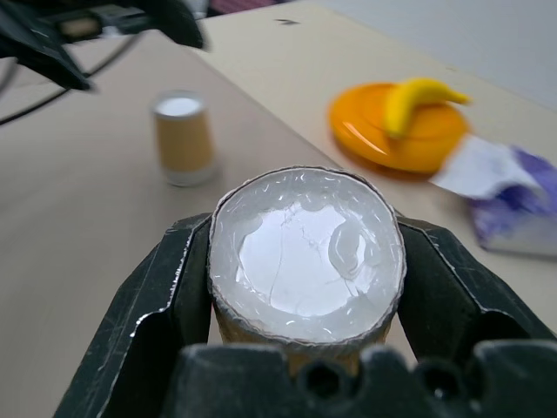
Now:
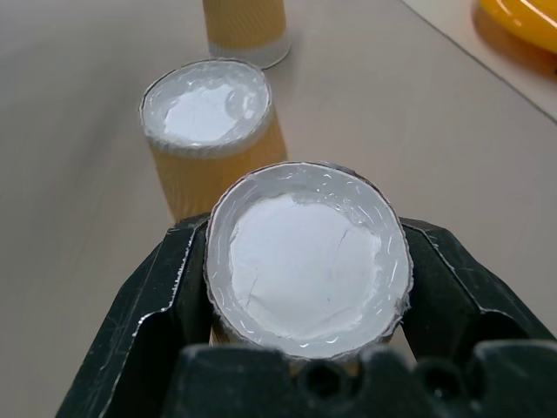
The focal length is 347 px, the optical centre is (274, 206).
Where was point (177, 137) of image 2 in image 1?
hidden
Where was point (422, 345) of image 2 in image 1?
on the gripper
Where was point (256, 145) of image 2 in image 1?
hidden
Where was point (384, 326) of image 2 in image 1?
moved
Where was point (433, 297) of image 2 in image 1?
on the gripper
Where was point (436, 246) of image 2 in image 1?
on the gripper
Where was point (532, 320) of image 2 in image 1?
on the gripper
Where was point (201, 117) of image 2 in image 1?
hidden
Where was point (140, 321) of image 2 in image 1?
on the gripper
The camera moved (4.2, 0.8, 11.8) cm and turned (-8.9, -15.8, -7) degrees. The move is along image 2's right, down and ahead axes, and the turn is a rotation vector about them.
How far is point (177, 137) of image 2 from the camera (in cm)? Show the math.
Same point in image 1: hidden, so can't triangulate
Depth by eye ≈ 12.1 cm
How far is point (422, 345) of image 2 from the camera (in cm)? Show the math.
Same point in image 1: it moves with the camera, so can't triangulate
Depth by eye ≈ 7.3 cm
